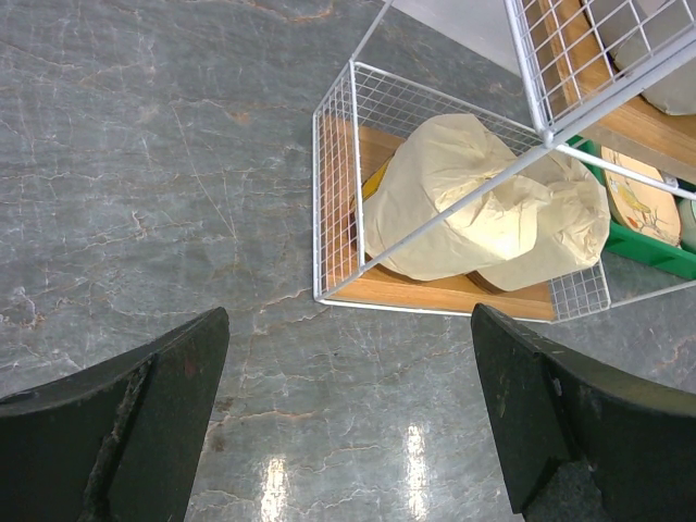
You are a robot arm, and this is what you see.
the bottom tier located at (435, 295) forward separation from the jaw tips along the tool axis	160 millimeters
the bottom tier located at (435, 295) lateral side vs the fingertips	Right
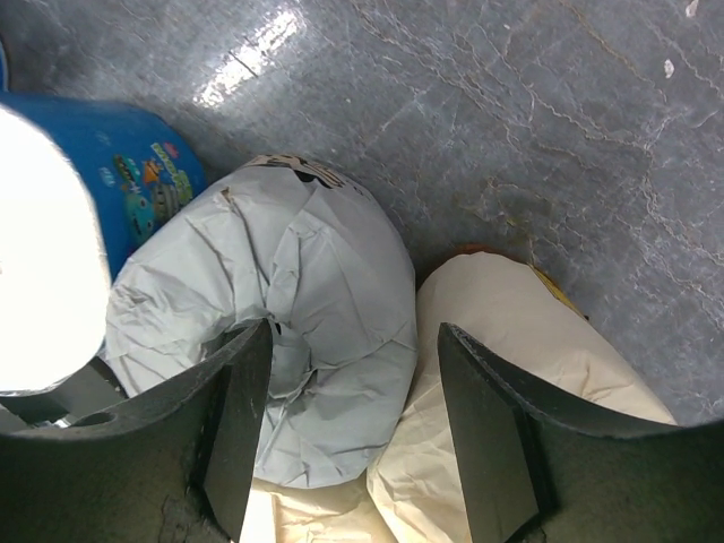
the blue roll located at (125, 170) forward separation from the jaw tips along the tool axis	56 millimeters
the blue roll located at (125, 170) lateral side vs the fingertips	Left
